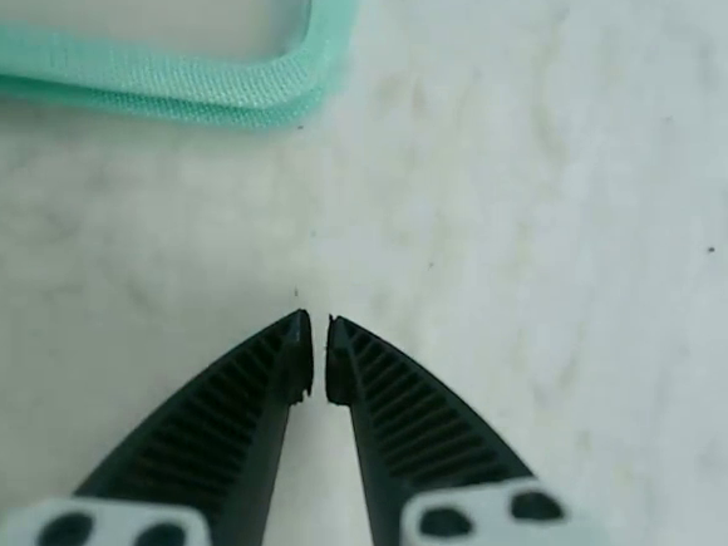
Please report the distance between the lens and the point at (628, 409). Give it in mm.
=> The camera is separated from the point at (628, 409) by 192 millimeters.
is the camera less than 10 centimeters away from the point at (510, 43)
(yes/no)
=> No.
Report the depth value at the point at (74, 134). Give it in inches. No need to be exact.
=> The point at (74, 134) sits 6 inches from the camera.
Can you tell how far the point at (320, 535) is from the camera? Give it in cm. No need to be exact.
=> Seen from the camera, the point at (320, 535) lies at a depth of 16 centimeters.
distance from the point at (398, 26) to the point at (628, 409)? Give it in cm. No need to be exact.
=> The point at (628, 409) lies at a distance from the point at (398, 26) of about 15 centimeters.
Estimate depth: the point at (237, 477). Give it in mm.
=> The depth of the point at (237, 477) is 92 millimeters.
